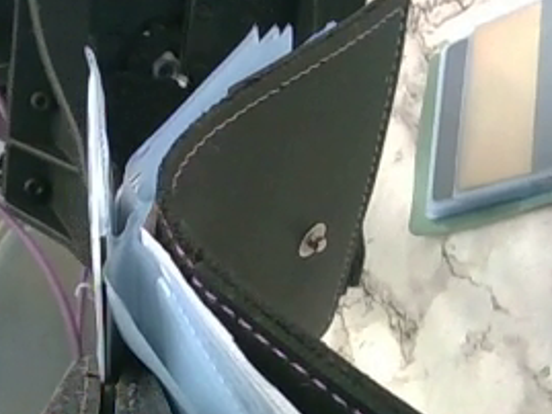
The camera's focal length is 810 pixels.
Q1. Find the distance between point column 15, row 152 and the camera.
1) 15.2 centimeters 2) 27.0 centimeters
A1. 2)

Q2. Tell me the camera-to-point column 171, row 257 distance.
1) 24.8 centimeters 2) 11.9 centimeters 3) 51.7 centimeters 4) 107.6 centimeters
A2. 2)

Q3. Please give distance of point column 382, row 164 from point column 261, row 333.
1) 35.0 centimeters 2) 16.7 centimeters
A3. 1)

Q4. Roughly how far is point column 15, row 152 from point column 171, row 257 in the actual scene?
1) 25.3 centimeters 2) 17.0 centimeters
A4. 2)

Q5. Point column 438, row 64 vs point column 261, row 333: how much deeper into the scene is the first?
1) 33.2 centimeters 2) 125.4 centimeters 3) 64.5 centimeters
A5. 1)

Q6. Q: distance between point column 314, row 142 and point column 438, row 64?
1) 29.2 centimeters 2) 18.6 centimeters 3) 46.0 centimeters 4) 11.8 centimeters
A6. 1)

